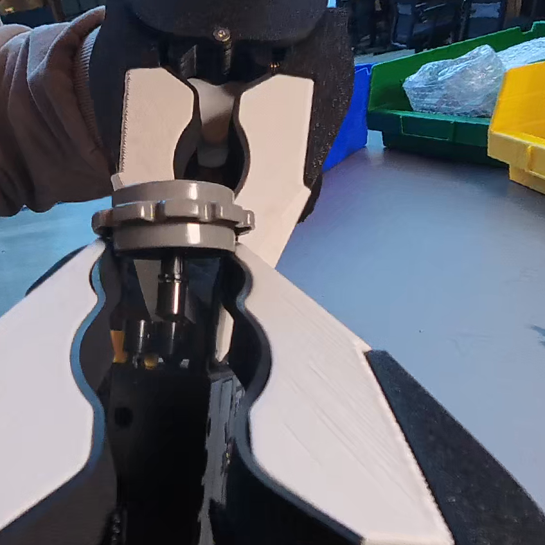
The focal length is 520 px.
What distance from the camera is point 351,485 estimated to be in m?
0.072

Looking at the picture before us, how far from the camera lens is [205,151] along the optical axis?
0.207 m

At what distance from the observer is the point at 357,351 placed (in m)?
0.096

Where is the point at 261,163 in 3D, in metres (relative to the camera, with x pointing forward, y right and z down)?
(0.173, -0.006, -0.036)

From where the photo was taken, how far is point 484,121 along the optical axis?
575 mm

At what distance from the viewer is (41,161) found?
33.3cm

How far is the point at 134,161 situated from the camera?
0.167 meters

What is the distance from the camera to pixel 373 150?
725 millimetres

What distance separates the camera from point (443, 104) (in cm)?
62.1

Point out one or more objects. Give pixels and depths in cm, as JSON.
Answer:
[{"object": "grey toothed wheel", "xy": [172, 216], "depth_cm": 10.8}, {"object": "green bin", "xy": [429, 123], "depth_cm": 61.8}, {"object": "counter", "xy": [429, 269], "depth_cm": 41.1}]
